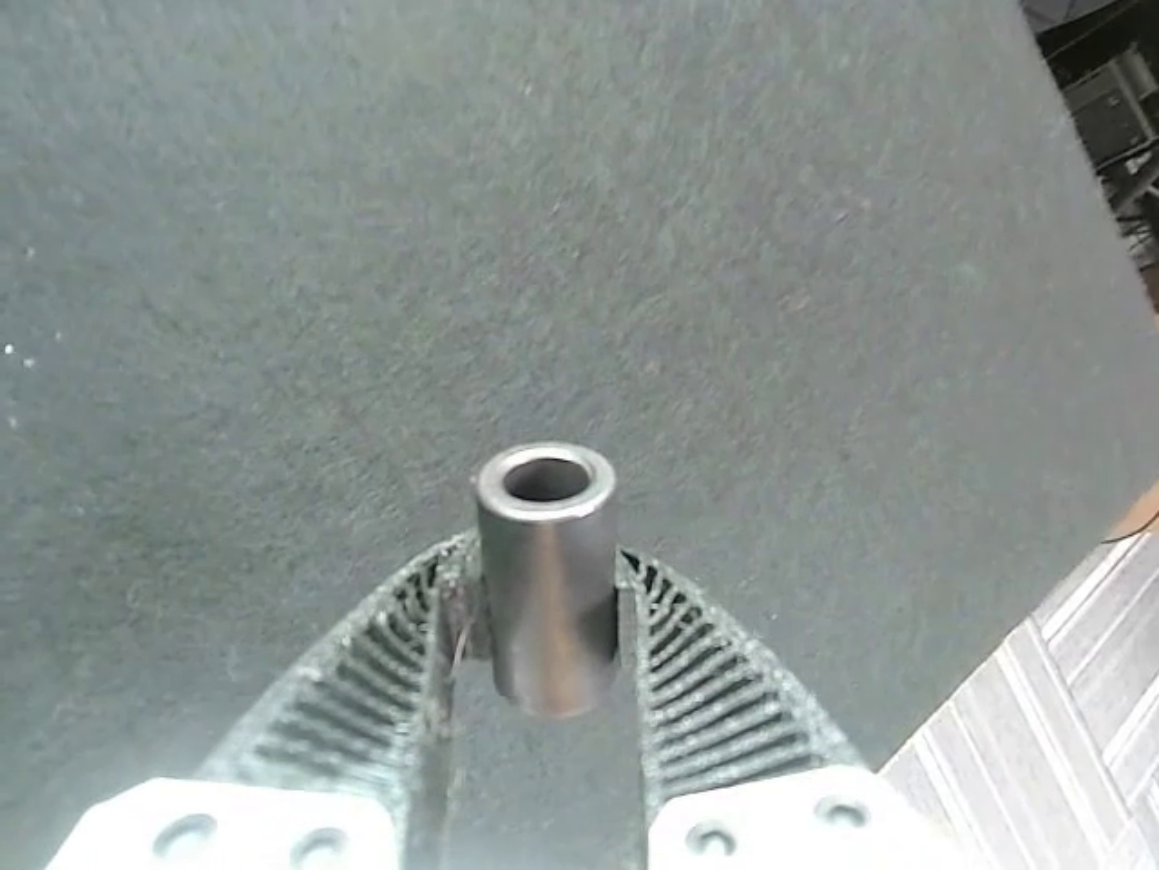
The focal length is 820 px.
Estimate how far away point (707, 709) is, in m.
0.093
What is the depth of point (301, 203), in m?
0.197
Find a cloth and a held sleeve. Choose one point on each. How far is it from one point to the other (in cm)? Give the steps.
Cloth: pixel (270, 220), depth ≈ 19.2 cm
Held sleeve: pixel (545, 597), depth ≈ 11.1 cm
Gap across the image ≈ 9.7 cm
Depth gap = 19.2 - 11.1 = 8.1 cm
Total distance = √(gap across the image² + depth gap²) = √(9.7² + 8.1²) = 12.6 cm
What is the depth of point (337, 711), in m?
0.091
